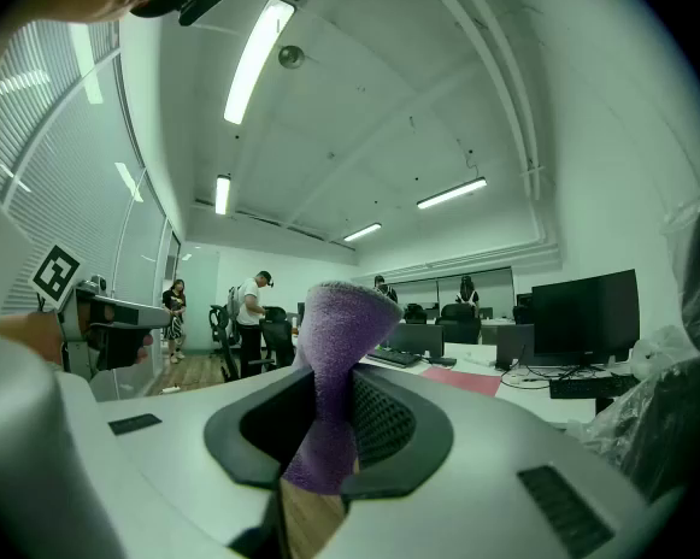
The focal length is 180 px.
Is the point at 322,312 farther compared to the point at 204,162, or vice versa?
the point at 204,162

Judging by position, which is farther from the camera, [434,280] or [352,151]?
[434,280]

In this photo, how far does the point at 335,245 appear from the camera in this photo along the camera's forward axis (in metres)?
6.03

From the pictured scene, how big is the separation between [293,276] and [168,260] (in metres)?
3.03

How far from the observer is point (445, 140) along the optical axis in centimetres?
218.5

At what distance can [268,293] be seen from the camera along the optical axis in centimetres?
430.3

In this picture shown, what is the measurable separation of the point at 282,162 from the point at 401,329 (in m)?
3.21

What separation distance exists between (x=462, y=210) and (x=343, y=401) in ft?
15.54

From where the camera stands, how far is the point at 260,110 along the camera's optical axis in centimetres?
172.0

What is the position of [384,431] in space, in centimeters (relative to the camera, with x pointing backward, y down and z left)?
(-6.6, 6.6, -1.6)

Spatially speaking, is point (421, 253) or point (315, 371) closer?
point (315, 371)

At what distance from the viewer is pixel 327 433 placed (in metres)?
0.09

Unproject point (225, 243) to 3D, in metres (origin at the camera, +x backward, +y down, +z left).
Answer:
(-3.809, -0.859, 3.002)

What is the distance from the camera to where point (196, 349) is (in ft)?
9.83

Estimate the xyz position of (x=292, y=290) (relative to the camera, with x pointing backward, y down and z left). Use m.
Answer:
(-4.733, 0.314, 1.549)

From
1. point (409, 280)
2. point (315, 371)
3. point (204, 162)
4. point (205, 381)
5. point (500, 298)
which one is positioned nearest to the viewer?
point (315, 371)

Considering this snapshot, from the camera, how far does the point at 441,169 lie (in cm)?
278.1

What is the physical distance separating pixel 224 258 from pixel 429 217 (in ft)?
16.87

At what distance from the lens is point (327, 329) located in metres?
0.10

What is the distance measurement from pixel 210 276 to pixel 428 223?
5411mm

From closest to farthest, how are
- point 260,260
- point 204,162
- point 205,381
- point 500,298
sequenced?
point 205,381 < point 204,162 < point 500,298 < point 260,260

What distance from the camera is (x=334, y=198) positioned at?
12.529 feet

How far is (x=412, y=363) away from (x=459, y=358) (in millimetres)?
373
